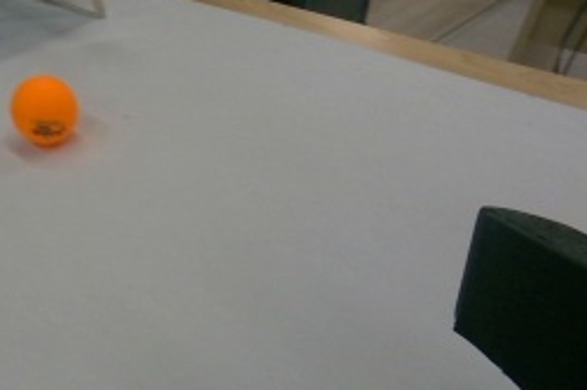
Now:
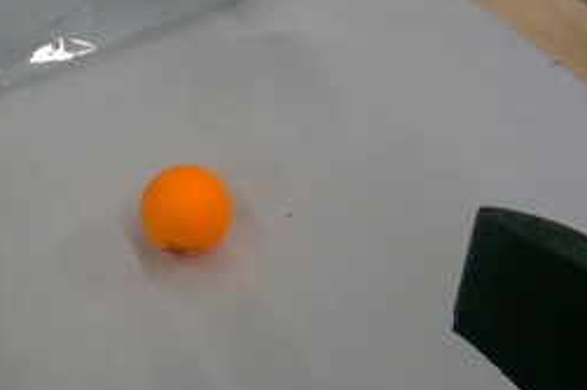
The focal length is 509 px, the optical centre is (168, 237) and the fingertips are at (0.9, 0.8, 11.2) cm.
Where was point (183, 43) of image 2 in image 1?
[29, 56]
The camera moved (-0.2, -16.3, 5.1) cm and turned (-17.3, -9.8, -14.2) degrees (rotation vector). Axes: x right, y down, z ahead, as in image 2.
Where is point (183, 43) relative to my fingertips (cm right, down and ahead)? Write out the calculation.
Same point in image 1: (29, 56)
Lens distortion: small
Without the rotation = (29, 56) rotated by (17.3, 9.8, 14.2) degrees = (179, -160)
Disparity in y = -160 − 43 = -203 px
Pixels from centre = -160 − 237 = -397 px
Depth = (focal length × move down − pixels from centre × move ahead) ÷ disparity = (509 × (-16.3) − (-397) × 5.1) ÷ (-203) = (-8296.7 − (-2024.7)) ÷ (-203) = -6272 ÷ (-203) = 30.9 cm
Right of the camera = (x − centre x) × depth ÷ focal length = (183 − 168) × 30.9 ÷ 509 = 0.9 cm
Down from the camera = (y − centre y) × depth ÷ focal length = (43 − 237) × 30.9 ÷ 509 = -11.8 cm
From the fingertips = (right, down, depth) − fingertips = (0.9, -11.8, 30.9) − (0.9, 0.8, 11.2) = (0.0, -12.6, 19.7) cm
If I closed now, would that point be between the fingertips? no
